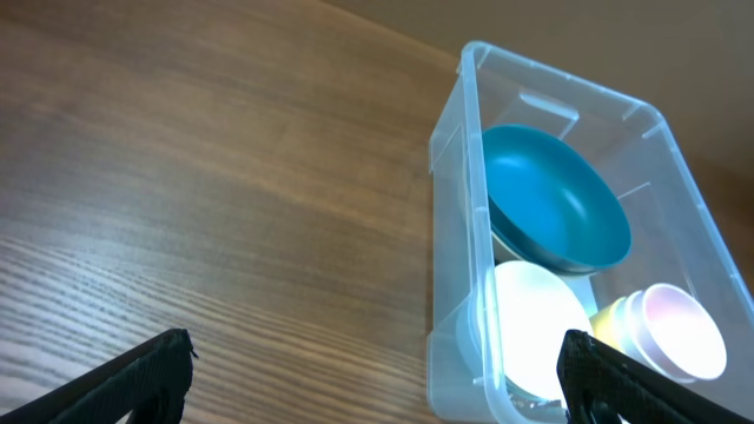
To point right at the container at [511, 90], I need to shift 0.162 meters to the right and 0.003 meters up.
From the fingertips, the distance to the dark blue bowl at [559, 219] comes to 0.442 meters.
The z-distance from the camera to the container at [511, 90] is 0.462 meters.
